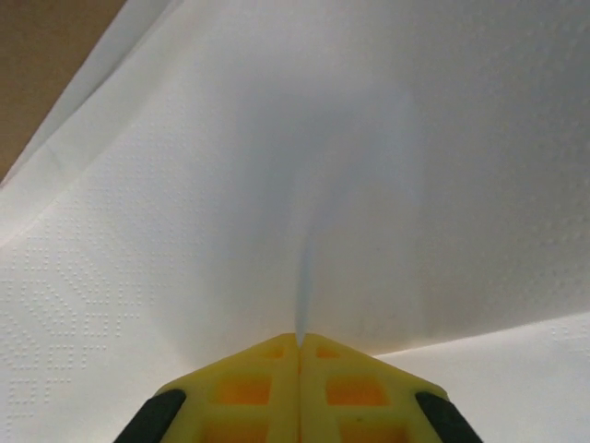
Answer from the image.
Point to a white napkin, then give the depth in metres. Answer 'can't see it' if you can't see it. -> (323,185), 0.097 metres
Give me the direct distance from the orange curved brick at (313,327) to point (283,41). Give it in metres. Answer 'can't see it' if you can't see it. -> can't see it
Say the depth of point (265,267). Give it in metres. -> It's 0.100 metres away.
